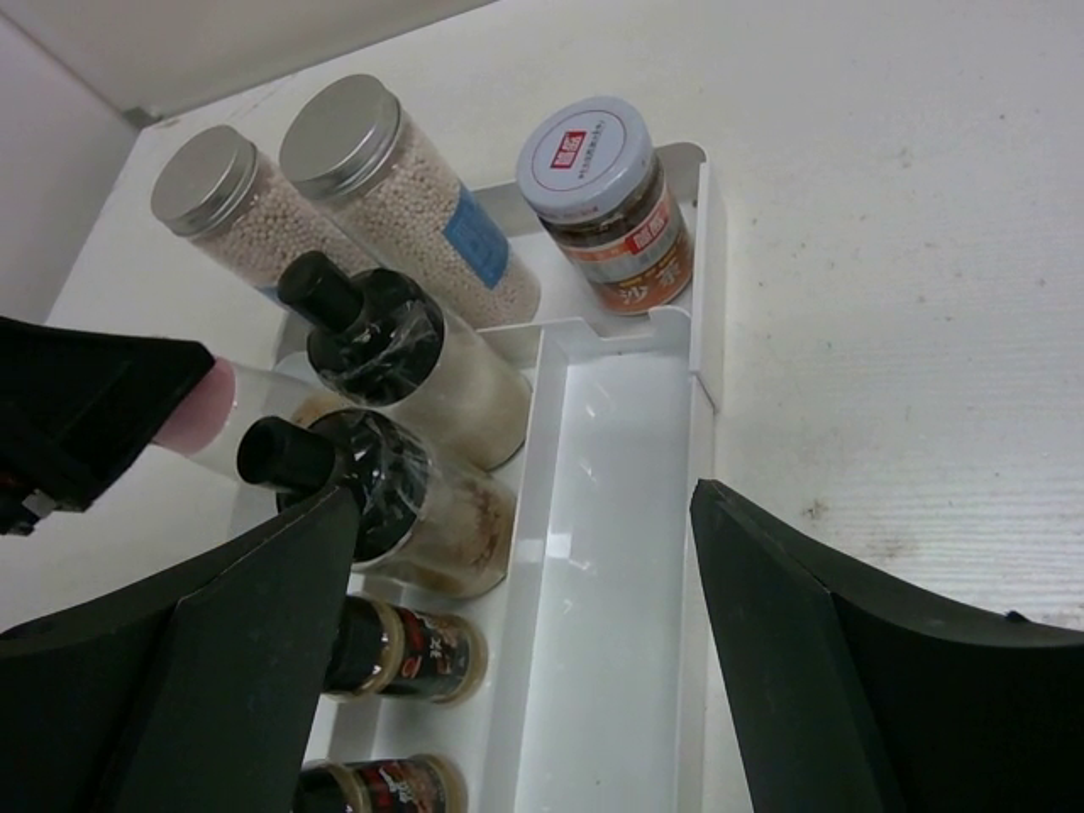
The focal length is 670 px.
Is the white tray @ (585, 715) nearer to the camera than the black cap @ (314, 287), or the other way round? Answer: The black cap.
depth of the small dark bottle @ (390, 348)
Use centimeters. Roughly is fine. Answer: Roughly 27cm.
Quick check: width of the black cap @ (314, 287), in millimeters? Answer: Roughly 31mm.
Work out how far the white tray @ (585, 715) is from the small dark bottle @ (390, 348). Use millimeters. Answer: Roughly 175mm.
